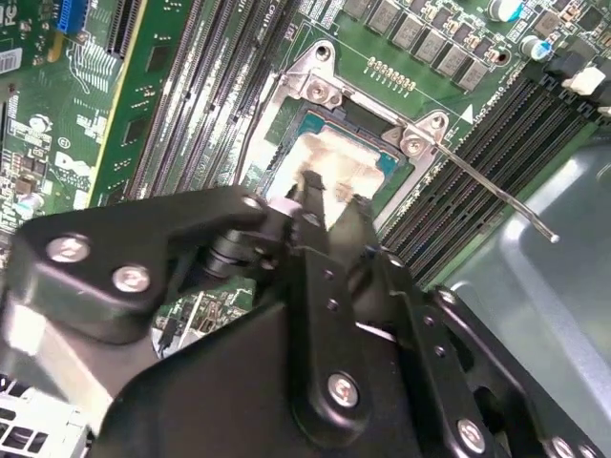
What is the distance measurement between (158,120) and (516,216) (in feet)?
0.56

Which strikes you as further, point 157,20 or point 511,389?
point 157,20

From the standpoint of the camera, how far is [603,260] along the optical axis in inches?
5.61

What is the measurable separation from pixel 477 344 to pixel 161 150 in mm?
143

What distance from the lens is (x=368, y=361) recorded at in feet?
0.27

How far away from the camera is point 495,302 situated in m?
0.18

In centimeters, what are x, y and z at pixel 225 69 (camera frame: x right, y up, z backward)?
(-3.0, 6.1, -14.7)

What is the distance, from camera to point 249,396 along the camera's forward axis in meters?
0.06

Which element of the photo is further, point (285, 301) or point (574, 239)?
point (574, 239)

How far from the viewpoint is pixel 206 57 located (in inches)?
5.68

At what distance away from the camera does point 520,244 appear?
7.01 inches

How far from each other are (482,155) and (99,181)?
6.24 inches

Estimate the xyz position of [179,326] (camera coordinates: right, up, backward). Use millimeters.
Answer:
(-78, -62, -236)

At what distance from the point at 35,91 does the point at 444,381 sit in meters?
0.18

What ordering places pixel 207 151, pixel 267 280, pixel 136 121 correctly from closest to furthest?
1. pixel 267 280
2. pixel 136 121
3. pixel 207 151

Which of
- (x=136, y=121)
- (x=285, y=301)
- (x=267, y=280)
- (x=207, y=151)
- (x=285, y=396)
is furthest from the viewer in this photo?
(x=207, y=151)

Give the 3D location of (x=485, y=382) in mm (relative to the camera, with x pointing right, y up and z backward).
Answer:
(47, -40, -97)

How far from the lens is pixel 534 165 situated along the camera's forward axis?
0.17 meters

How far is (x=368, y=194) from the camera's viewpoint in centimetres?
17.1

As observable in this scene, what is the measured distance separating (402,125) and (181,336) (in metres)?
0.18

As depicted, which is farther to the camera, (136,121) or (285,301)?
(136,121)

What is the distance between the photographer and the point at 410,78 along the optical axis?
149mm

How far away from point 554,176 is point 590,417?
10.2 centimetres
